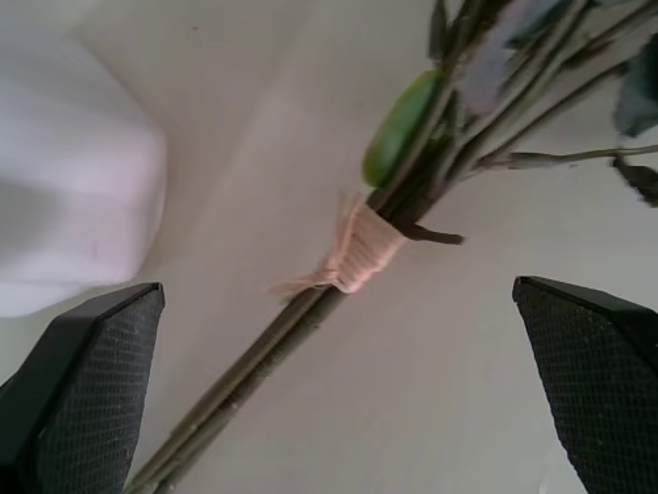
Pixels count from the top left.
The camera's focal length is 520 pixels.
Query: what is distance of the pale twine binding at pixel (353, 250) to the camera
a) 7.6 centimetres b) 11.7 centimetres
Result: b
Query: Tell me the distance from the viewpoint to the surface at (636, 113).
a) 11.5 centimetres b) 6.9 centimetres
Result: a
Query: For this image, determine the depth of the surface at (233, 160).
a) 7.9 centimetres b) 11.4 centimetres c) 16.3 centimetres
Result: c
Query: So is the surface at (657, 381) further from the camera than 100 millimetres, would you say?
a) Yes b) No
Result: b
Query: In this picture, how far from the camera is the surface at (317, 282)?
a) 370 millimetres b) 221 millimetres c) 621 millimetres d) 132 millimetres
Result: d
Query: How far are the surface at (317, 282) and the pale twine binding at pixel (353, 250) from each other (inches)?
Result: 0.7 inches.
